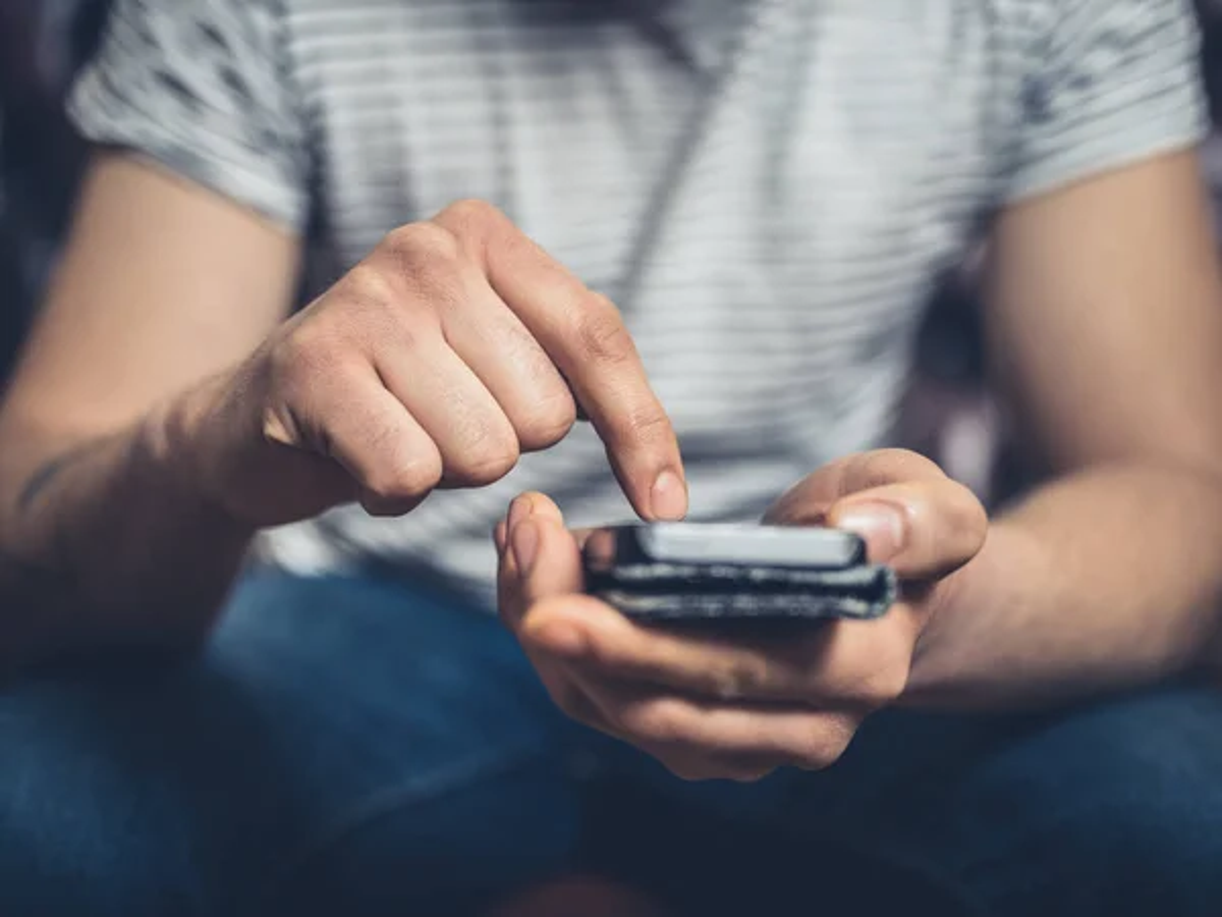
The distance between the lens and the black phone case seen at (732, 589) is 44.5 cm.
